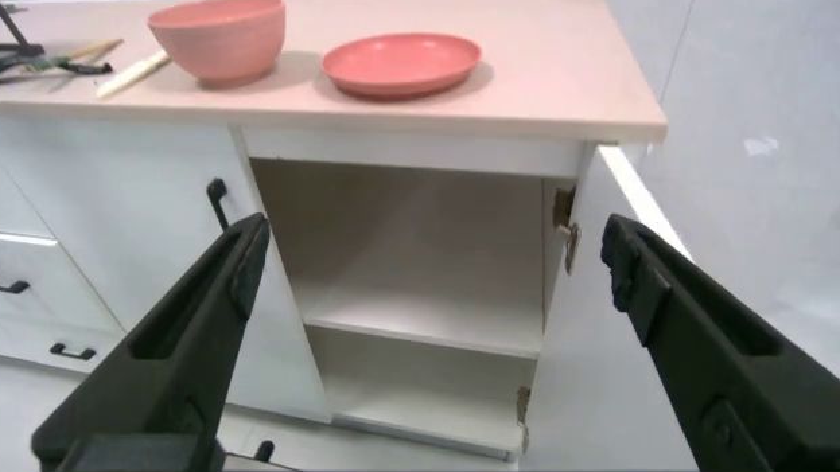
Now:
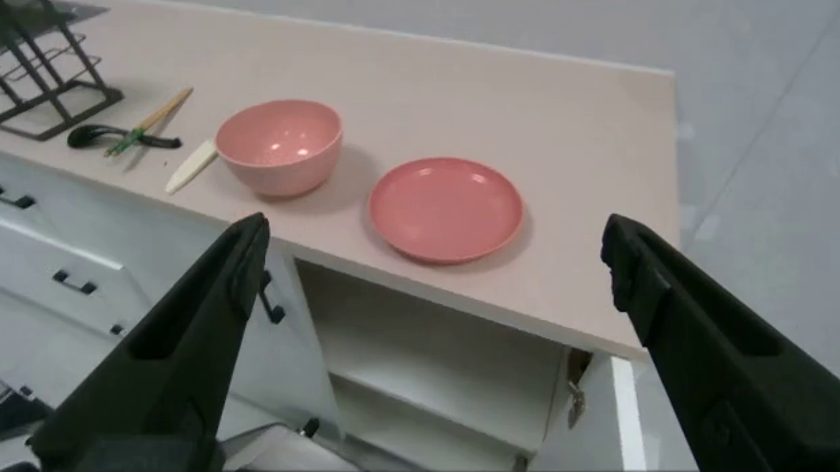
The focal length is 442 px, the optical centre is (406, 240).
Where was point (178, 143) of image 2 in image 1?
[108, 68]
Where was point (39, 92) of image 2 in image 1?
out of view
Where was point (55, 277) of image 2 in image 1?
out of view
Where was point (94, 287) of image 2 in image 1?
[26, 284]
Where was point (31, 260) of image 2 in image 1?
out of view
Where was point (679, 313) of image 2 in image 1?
on the gripper
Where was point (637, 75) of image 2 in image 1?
out of view
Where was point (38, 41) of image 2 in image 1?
out of view
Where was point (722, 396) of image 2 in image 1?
on the gripper
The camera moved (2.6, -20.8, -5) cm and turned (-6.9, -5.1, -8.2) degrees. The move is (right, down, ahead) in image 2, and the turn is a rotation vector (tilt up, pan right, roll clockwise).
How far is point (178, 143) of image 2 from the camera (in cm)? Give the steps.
Same point in image 1: (108, 68)
Lens distortion: small
With the camera's turn undone = (108, 68) rotated by (6.9, 5.1, 8.2) degrees = (177, -25)
Parallax in y = -25 - 143 = -168 px
Pixels from centre = -25 - 240 = -265 px
Depth = (focal length * move down - pixels from centre * move ahead) / parallax = (442 * (-20.8) - (-265) * (-5)) / (-168) = (-9193.6 - 1325) / (-168) = -10518.6 / (-168) = 62.6 cm
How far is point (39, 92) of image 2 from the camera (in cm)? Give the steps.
Same point in image 1: out of view, so can't triangulate
Depth by eye: about 76.7 cm
